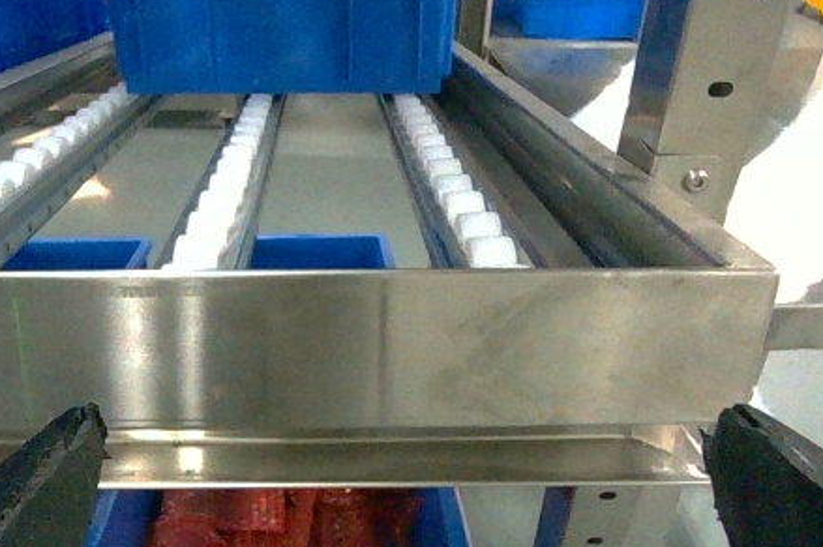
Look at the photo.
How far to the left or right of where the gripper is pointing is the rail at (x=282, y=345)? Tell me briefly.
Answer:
Something like 3.0 cm to the left.
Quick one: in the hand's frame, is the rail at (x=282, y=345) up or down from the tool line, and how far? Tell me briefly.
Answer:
Move the gripper 9.9 cm down.
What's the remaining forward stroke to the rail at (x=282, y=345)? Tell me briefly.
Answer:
15.0 cm forward.
